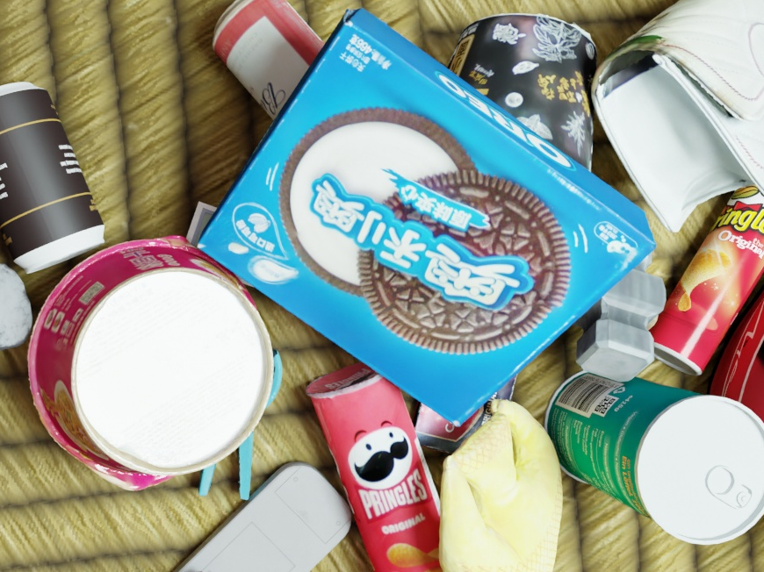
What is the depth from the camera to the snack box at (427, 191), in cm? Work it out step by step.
Edge pixels: (273, 121), (563, 332)
True span across the line of sight ≈ 24.4 cm
Apparent span = √((563 − 273)² + (332 − 121)²) = 359 px
Focal length ≈ 810 px
Depth = focal length × true span ÷ apparent span = 810 × 24.4 ÷ 359 = 55.1 cm
